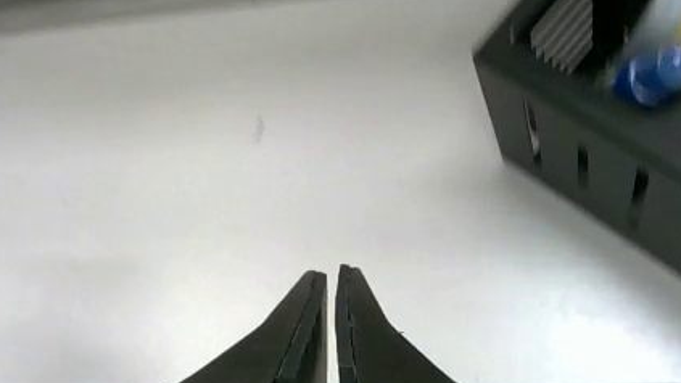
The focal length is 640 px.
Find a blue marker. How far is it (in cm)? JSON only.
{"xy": [647, 81], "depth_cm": 26.3}
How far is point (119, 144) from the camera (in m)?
0.530
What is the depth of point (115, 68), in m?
0.564
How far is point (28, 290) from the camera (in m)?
0.508
